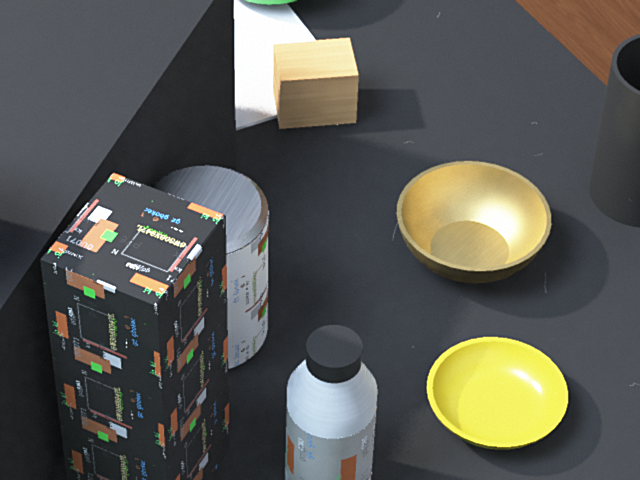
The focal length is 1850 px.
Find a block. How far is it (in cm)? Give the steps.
Pixel: (315, 83)
Edge pixels: (312, 41), (318, 125)
Apparent size = sqrt((318 - 312)^2 + (125 - 41)^2) = 84 px
Actual size: about 5.7 cm
Distance from the camera = focal length * actual size / apparent size = 1850 * 5.7 / 84 = 125.5 cm
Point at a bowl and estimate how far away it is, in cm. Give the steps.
Pixel: (473, 220)
Edge pixels: (398, 222), (550, 222)
Apparent size = 550 - 398 = 152 px
Actual size: about 9.6 cm
Distance from the camera = focal length * actual size / apparent size = 1850 * 9.6 / 152 = 116.8 cm
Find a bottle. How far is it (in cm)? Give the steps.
Pixel: (331, 410)
Edge pixels: (287, 402), (376, 403)
Apparent size = sqrt((376 - 287)^2 + (403 - 402)^2) = 89 px
Actual size: about 4.8 cm
Distance from the camera = focal length * actual size / apparent size = 1850 * 4.8 / 89 = 99.8 cm
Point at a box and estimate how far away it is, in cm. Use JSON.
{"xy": [140, 336], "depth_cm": 92.1}
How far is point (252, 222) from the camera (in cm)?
105.6
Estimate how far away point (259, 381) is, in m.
1.117
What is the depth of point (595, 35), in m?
2.626
